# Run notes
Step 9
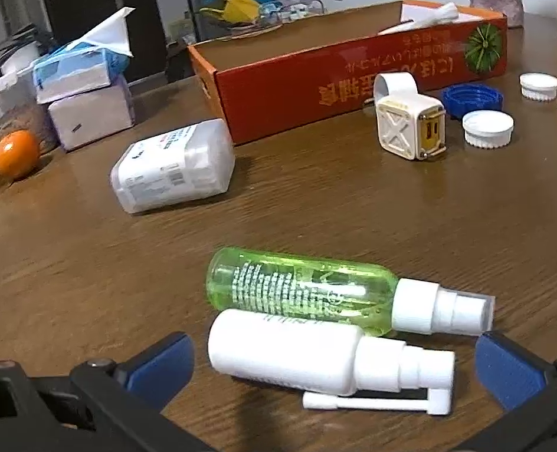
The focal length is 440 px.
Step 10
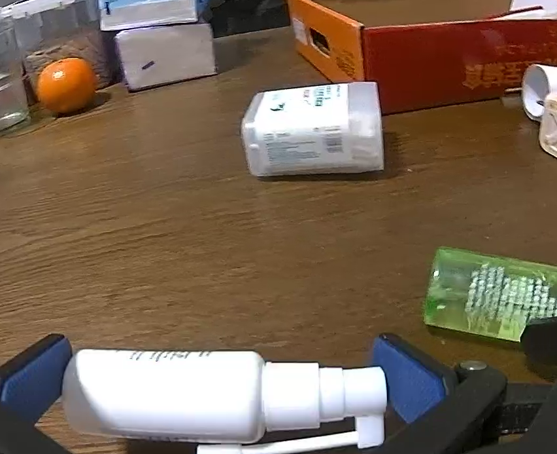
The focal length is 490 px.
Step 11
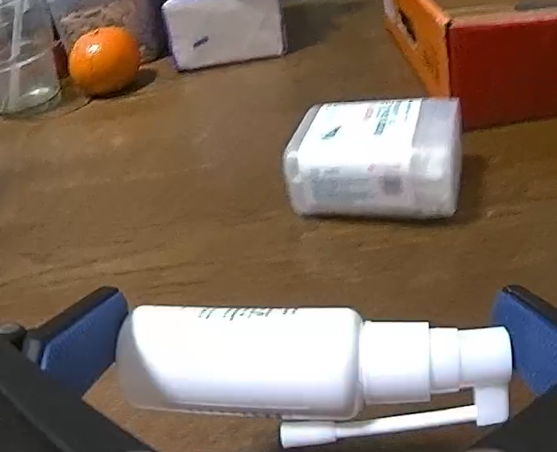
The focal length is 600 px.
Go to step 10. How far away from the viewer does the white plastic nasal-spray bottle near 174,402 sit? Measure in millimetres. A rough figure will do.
Roughly 126 mm

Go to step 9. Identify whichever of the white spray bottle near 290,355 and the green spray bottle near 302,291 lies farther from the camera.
The green spray bottle

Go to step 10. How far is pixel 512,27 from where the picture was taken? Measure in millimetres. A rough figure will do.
Roughly 345 mm

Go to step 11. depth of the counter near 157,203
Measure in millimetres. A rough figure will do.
Roughly 348 mm

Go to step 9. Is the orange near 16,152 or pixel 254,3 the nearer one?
The orange near 16,152

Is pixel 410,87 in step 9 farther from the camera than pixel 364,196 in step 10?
Yes

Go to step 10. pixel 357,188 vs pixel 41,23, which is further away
Pixel 41,23

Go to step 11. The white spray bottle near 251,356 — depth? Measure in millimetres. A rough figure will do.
Roughly 134 mm

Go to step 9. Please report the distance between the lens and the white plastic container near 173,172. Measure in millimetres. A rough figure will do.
Roughly 303 mm

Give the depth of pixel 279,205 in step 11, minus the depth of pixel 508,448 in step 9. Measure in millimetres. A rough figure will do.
270 mm

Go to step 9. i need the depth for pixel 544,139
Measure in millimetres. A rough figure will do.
Roughly 299 mm

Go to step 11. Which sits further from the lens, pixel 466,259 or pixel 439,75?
Pixel 439,75

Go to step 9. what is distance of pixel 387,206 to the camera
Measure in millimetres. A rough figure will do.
Roughly 269 mm

